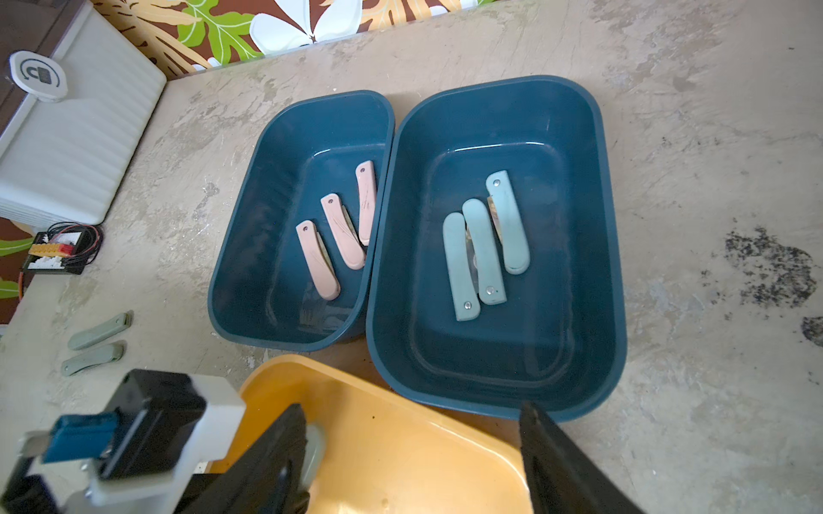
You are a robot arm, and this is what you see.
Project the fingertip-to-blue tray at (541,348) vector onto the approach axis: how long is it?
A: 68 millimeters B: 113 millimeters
B
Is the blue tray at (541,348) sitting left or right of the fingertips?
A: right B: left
A
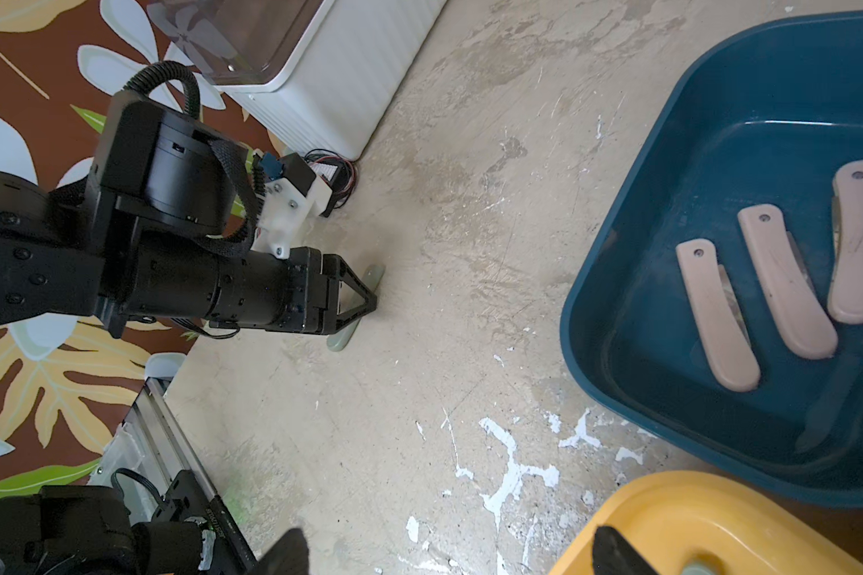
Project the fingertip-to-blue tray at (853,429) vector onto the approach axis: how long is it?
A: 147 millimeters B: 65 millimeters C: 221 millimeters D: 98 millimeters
D
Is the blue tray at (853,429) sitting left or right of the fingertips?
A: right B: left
A
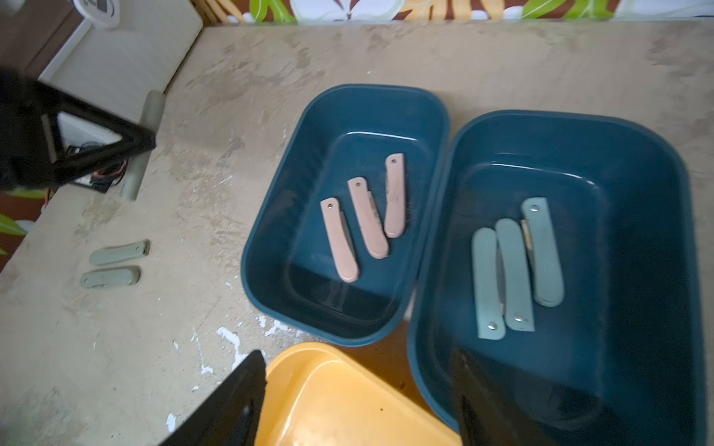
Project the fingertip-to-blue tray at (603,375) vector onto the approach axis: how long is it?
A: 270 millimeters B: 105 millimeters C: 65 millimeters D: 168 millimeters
C
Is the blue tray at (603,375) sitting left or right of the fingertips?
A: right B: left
A
